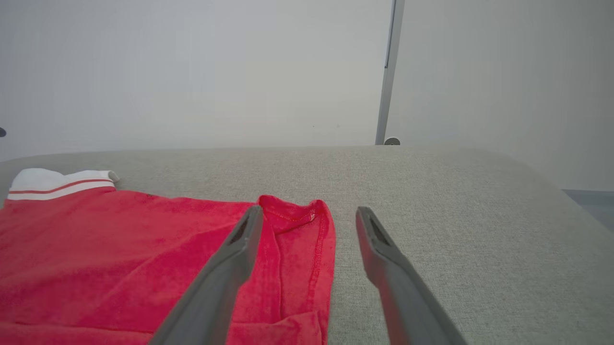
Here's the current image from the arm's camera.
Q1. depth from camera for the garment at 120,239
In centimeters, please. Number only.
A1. 23.2

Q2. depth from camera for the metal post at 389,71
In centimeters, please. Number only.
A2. 57.3

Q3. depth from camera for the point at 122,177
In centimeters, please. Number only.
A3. 35.8

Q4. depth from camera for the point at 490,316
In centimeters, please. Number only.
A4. 17.0

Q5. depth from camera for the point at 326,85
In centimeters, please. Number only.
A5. 58.7

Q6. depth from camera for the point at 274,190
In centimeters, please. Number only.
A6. 30.2

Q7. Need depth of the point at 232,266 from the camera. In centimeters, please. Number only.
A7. 7.7

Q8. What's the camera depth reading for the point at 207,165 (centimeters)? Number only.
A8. 37.1

